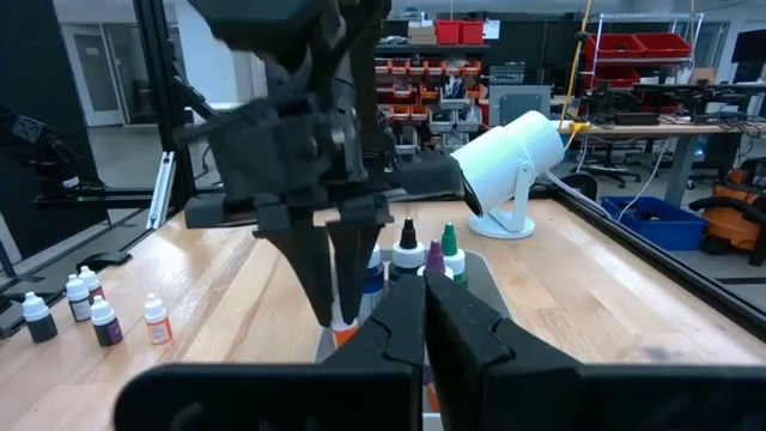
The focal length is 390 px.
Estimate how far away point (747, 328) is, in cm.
37.9
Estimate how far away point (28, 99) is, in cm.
232.0
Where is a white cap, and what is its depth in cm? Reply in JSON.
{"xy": [36, 309], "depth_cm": 36.3}
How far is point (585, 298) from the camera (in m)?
0.435
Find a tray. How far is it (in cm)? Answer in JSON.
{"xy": [482, 283], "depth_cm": 32.7}
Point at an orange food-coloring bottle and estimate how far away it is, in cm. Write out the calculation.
Position in the image: (156, 313)
Edge pixels: (150, 294), (162, 343)
Size in pixels = √((162 - 150)² + (343 - 294)²) = 50 px
Physical size ≈ 4.8 cm
Depth = focal length · physical size / size in pixels = 390 · 4.8 / 50 = 37.4 cm
